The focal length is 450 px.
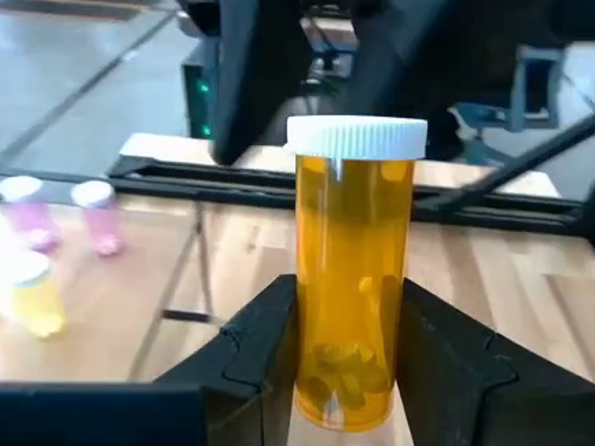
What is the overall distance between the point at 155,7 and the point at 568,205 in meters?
4.705

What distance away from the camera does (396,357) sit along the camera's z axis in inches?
3.67

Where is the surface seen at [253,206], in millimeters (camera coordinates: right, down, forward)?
(-66, -25, 684)

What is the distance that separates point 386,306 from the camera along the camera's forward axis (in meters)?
0.089

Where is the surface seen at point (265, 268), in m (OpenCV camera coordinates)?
(-0.041, 0.059, 0.583)

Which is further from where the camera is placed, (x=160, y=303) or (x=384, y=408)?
(x=160, y=303)

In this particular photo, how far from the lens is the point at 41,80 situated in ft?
10.110

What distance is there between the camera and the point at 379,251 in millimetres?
86

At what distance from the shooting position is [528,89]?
5.755 ft

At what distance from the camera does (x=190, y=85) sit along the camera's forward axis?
82.70 inches

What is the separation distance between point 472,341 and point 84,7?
16.993 ft

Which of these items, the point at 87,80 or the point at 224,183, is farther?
the point at 87,80

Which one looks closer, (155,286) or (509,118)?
(155,286)

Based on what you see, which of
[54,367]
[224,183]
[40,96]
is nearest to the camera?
[54,367]

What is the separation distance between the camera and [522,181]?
757 millimetres

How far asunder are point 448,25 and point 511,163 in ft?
1.664

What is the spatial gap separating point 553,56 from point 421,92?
6.108 feet

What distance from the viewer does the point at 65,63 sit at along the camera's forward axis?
332.7 centimetres

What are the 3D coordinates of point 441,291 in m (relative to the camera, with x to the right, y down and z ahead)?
(0.184, 0.087, 0.561)

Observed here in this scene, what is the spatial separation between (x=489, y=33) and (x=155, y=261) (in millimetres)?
304

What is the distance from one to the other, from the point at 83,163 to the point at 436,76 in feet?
8.090

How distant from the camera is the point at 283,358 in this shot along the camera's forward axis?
0.248ft

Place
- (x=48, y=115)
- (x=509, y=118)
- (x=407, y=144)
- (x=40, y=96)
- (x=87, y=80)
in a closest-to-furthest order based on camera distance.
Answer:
(x=407, y=144) < (x=509, y=118) < (x=48, y=115) < (x=40, y=96) < (x=87, y=80)
